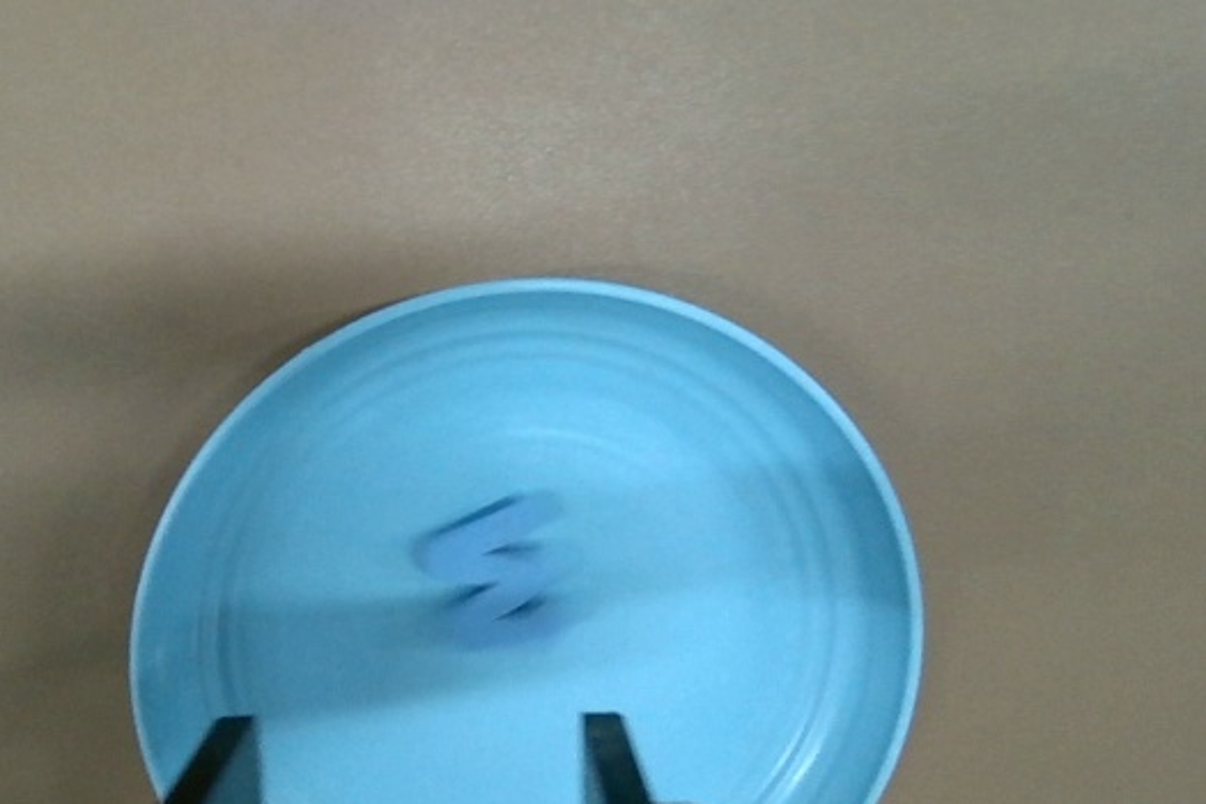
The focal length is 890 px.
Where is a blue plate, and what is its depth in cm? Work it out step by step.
Location: (710, 547)
Edges: (155, 779), (874, 457)
Apparent size = √((874 − 155)² + (779 − 457)²) = 788 px
Physical size ≈ 19.2 cm
Depth = focal length × physical size / apparent size = 890 × 19.2 / 788 = 21.7 cm
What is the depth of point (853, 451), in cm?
21.2
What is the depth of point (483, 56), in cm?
21.3
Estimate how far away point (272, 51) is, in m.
0.209
